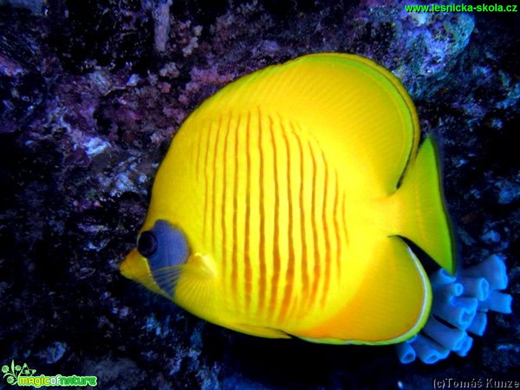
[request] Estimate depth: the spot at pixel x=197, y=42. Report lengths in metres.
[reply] 0.373 m
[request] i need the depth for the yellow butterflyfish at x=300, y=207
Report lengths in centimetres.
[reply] 28.0 cm
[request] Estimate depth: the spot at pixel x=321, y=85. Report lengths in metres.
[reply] 0.287 m
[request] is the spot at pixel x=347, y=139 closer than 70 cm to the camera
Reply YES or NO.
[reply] YES
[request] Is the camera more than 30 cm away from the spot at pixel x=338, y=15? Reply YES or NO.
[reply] YES
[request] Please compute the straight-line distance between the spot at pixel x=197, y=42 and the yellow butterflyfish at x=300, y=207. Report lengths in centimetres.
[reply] 16.7 cm
